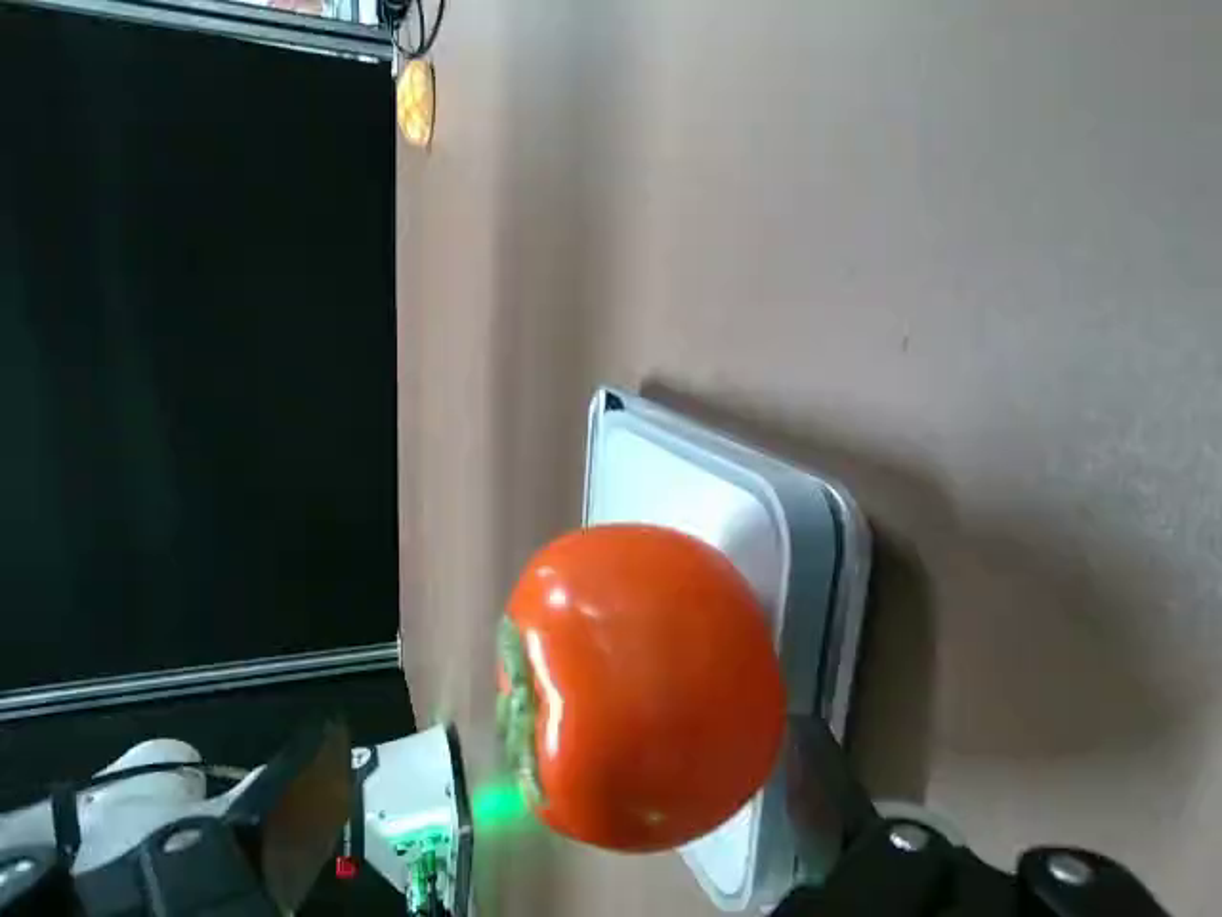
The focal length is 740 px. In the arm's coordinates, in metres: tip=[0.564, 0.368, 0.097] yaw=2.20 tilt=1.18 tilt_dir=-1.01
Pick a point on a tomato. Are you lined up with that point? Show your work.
Tomato: at (642, 682)
Going straight down, the gripper lands at: (644, 709)
Gap right in the image: about -0.001 m
Gap up in the image: about 0.006 m
Image right, in the arm's axes = (cos(yaw), sin(yaw)) = (cos(2.20), sin(2.20)) = (-0.589, 0.808)
Image up, in the arm's axes = (-sin(yaw), cos(yaw)) = (-0.808, -0.589)
Move = gap right * image right + gap up * image up = -0.001 * (-0.589, 0.808) + 0.006 * (-0.808, -0.589) = (-0.004, -0.004) m
Goal = tip + move = (0.564, 0.368) + (-0.004, -0.004) = (0.560, 0.364) m
Length of the move = sqrt((-0.004)^2 + (-0.004)^2) = 0.006 m
Lined up (within 0.02 m)? 0.006 < 0.02, so yes
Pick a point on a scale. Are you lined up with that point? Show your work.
Scale: at (734, 507)
Going straight down, the gripper lands at: (644, 709)
Gap right in the image: about -0.043 m (as if seen from straight overhead; perspective puts the point's pixel right of the landing spot)
Gap up in the image: about 0.038 m
Image right, in the arm's axes = (cos(yaw), sin(yaw)) = (cos(2.20), sin(2.20)) = (-0.589, 0.808)
Image up, in the arm's axes = (-sin(yaw), cos(yaw)) = (-0.808, -0.589)
Move = gap right * image right + gap up * image up = -0.043 * (-0.589, 0.808) + 0.038 * (-0.808, -0.589) = (-0.005, -0.057) m
Goal = tip + move = (0.564, 0.368) + (-0.005, -0.057) = (0.559, 0.311) m
Length of the move = sqrt((-0.005)^2 + (-0.057)^2) = 0.057 m
Lined up (within 0.02 m)? 0.057 >= 0.02, so no
